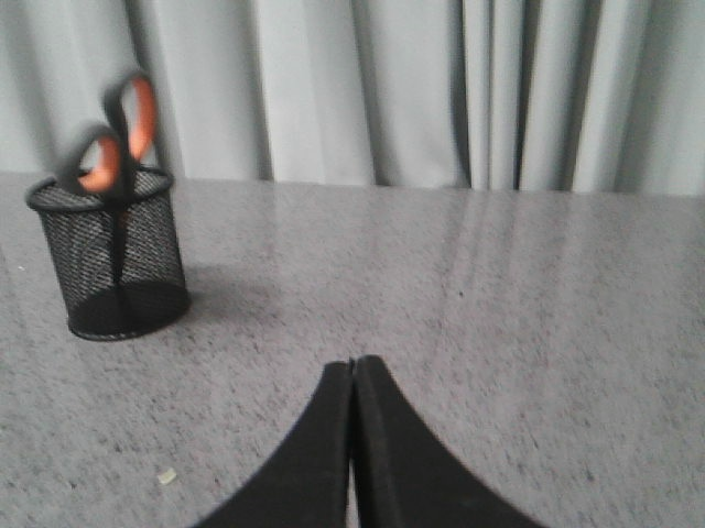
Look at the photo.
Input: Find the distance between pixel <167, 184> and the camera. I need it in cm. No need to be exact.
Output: roughly 35 cm
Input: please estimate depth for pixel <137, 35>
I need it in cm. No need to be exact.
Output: roughly 66 cm
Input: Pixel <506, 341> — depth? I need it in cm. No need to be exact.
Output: roughly 35 cm
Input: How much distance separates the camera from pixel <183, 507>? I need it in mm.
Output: roughly 238 mm
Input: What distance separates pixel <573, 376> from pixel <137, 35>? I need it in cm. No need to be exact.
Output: roughly 62 cm
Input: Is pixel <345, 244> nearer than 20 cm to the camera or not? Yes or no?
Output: no
